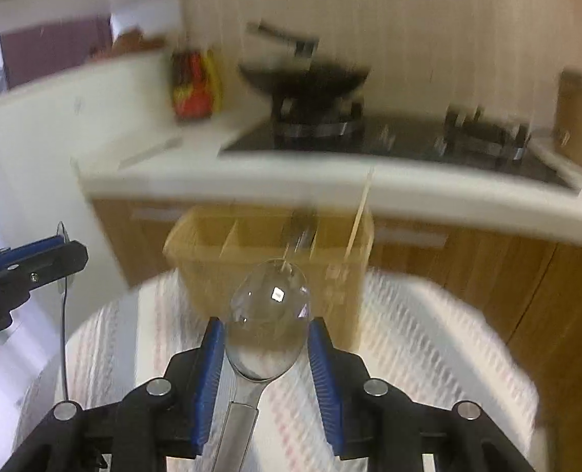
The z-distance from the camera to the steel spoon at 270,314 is 12.5 cm.
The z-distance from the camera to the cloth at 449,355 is 30.7 cm.
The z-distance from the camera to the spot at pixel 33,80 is 111.6 cm.
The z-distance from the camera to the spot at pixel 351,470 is 22.0 cm.
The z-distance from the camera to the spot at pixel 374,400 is 7.4 cm.
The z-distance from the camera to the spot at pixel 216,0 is 82.5 cm.
